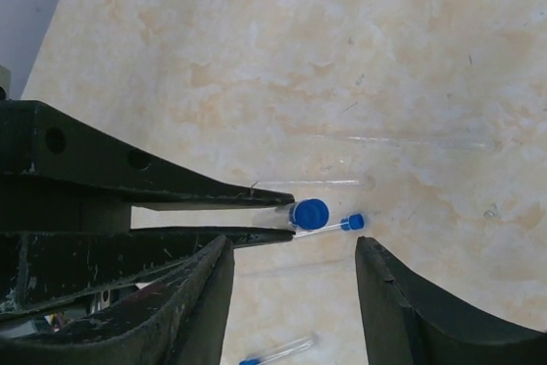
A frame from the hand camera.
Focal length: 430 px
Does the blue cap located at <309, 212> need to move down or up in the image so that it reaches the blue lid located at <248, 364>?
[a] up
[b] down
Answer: [b]
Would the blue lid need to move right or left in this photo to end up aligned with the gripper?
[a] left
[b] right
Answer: [b]
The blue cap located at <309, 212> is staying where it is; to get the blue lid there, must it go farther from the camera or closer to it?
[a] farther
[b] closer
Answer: [b]
